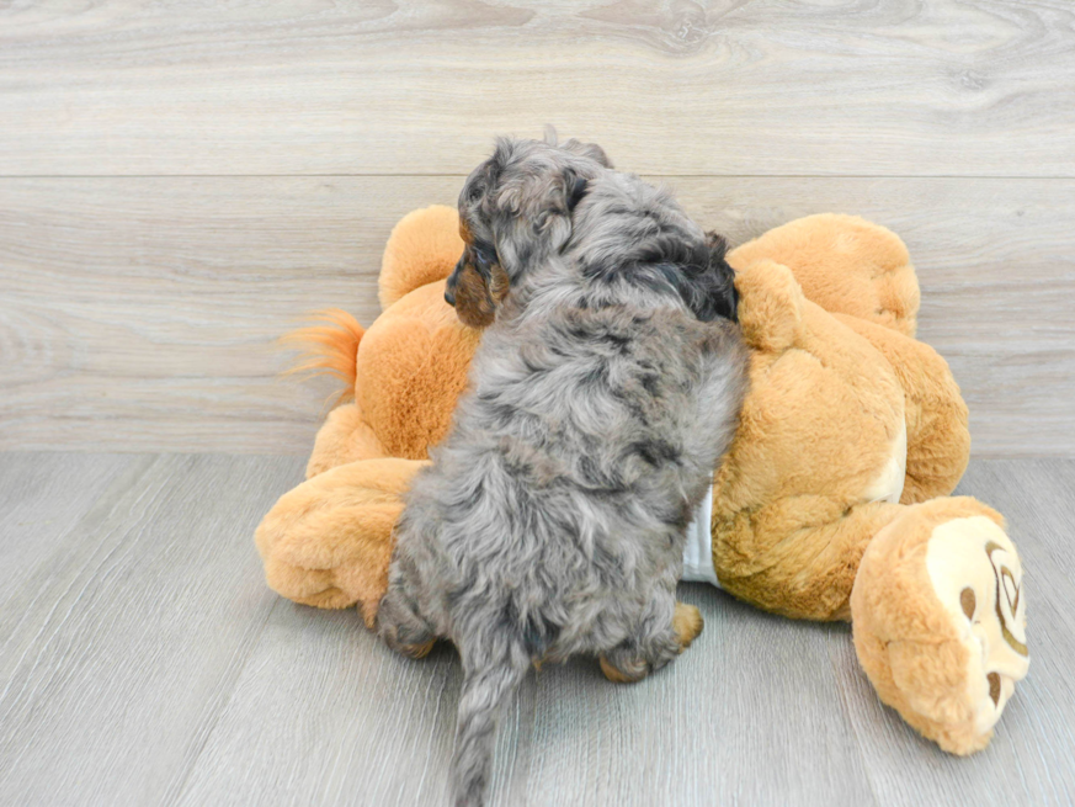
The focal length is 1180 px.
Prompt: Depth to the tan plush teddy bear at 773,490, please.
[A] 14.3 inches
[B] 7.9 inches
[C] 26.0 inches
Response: [C] 26.0 inches

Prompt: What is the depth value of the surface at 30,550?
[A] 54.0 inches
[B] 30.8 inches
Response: [B] 30.8 inches

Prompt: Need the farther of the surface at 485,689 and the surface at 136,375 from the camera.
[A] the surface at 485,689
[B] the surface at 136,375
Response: [B] the surface at 136,375

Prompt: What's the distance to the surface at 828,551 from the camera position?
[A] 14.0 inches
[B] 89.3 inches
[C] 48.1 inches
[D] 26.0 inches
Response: [D] 26.0 inches

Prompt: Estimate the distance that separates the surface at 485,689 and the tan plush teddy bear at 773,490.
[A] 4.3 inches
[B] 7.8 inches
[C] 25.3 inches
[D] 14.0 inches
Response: [B] 7.8 inches

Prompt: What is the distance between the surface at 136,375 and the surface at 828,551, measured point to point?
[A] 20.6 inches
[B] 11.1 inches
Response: [A] 20.6 inches

